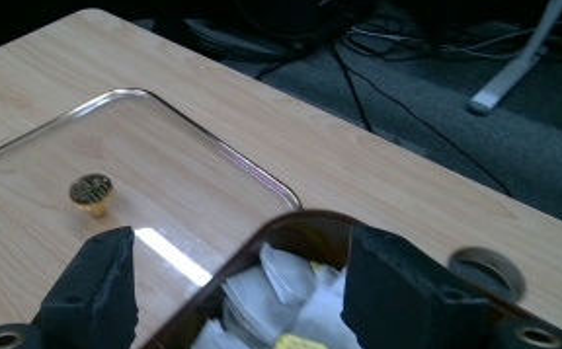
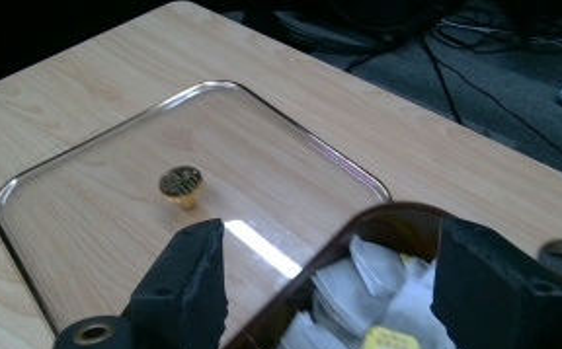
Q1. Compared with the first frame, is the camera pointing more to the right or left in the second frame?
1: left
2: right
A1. 1: left

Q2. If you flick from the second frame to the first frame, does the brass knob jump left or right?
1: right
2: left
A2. 2: left

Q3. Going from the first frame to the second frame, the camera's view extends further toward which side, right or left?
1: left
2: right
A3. 1: left

